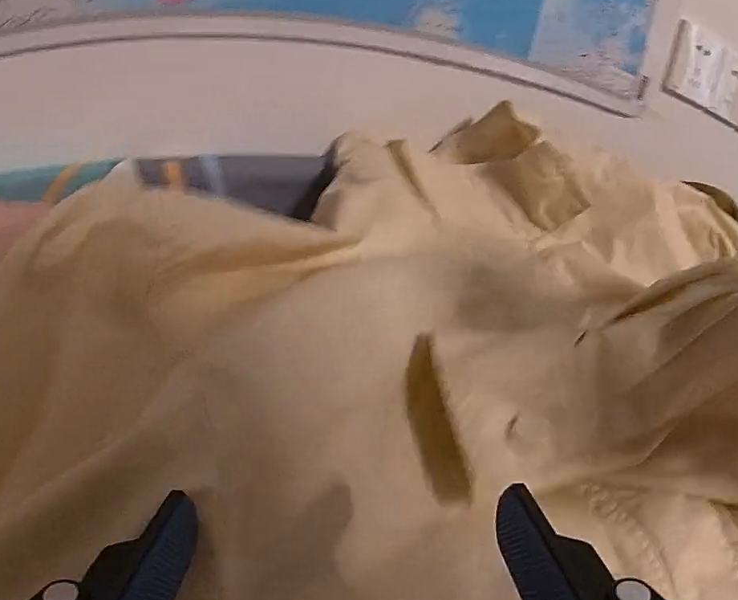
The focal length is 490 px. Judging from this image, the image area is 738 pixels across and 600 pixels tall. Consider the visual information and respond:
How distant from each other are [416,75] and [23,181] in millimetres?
303

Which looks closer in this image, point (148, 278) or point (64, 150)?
point (148, 278)

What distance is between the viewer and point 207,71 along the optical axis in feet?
1.010

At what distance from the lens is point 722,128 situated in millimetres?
463

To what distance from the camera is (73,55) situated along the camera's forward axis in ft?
0.866

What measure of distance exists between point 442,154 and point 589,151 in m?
0.120

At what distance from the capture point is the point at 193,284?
179 mm

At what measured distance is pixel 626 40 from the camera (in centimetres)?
37.1

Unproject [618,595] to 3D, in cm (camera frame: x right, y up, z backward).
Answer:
(4.3, -4.7, -6.4)

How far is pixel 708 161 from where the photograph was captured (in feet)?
1.602

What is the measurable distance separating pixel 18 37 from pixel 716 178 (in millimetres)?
731

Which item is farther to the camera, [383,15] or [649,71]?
[649,71]

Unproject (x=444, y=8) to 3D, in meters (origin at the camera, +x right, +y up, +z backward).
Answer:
(0.059, 0.223, -0.325)

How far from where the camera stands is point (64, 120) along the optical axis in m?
0.288

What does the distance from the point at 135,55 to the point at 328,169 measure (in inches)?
6.61

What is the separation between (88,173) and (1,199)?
0.225 ft

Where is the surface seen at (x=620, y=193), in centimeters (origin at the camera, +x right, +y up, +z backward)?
(19.5, 8.7, -34.3)

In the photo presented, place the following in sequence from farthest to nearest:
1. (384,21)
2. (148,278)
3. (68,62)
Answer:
(384,21) > (68,62) > (148,278)

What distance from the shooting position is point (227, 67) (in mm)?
311

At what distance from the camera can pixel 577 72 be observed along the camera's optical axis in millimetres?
383

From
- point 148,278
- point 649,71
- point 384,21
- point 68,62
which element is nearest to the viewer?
point 148,278

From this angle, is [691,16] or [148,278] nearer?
[148,278]

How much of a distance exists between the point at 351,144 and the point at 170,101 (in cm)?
13.8
